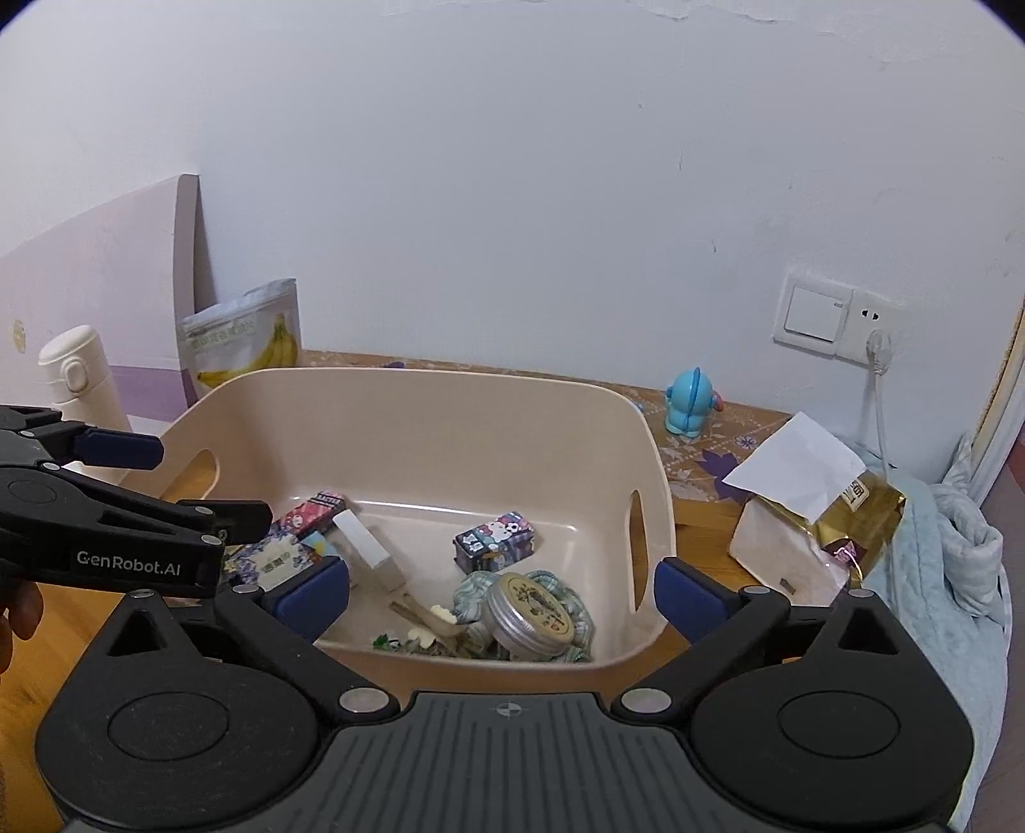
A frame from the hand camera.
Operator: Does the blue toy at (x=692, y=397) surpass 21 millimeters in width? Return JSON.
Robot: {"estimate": true}
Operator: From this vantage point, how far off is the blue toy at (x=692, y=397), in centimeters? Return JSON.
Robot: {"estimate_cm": 44.5}
